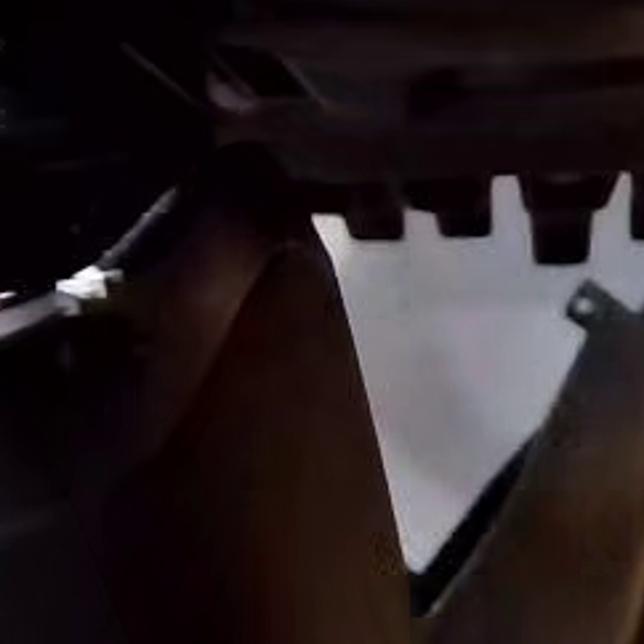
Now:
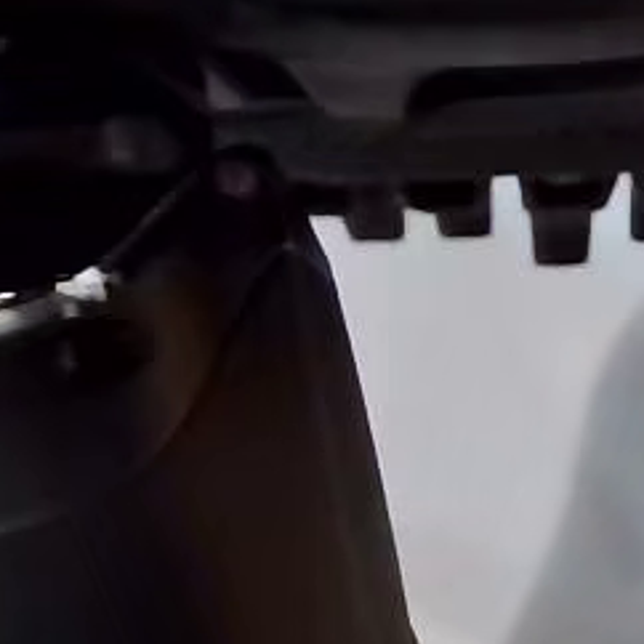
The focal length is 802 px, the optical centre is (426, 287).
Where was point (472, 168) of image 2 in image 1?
on the gripper
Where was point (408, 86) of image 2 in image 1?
on the gripper
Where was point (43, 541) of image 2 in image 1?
on the gripper
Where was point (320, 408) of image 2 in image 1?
on the gripper
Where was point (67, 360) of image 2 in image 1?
on the gripper
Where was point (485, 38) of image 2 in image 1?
on the gripper
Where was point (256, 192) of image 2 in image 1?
on the gripper
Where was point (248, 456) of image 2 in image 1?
on the gripper
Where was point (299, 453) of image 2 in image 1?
on the gripper
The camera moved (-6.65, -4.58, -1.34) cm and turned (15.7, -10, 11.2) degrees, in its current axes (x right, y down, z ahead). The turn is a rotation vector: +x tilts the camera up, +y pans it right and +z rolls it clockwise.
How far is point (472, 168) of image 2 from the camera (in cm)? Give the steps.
In image 1: it moves with the camera, so can't triangulate
Depth by eye ≈ 8.9 cm
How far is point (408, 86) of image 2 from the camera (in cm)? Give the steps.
In image 1: it moves with the camera, so can't triangulate
Depth by eye ≈ 7.3 cm
